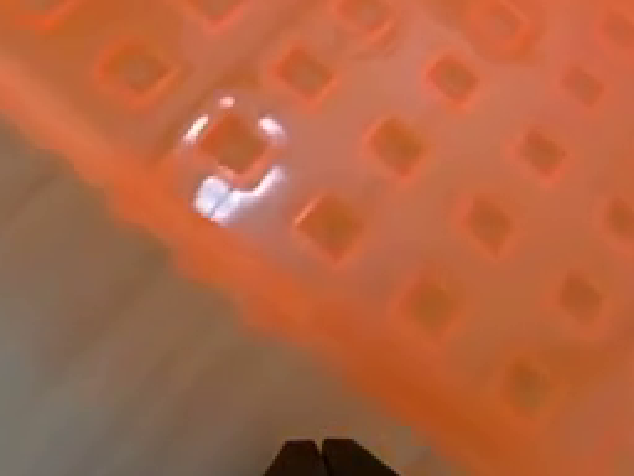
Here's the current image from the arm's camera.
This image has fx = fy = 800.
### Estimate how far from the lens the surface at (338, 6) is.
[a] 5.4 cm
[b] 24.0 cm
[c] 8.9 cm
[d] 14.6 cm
[d] 14.6 cm

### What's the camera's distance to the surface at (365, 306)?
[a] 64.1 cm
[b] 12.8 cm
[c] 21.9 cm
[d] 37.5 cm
[b] 12.8 cm

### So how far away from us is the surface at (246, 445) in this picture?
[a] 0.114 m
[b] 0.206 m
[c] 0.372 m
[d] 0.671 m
[a] 0.114 m

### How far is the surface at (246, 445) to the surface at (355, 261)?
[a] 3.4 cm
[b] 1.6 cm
[a] 3.4 cm

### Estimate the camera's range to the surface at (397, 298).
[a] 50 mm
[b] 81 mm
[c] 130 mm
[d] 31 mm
[c] 130 mm

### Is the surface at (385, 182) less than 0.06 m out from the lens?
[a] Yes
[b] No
[b] No

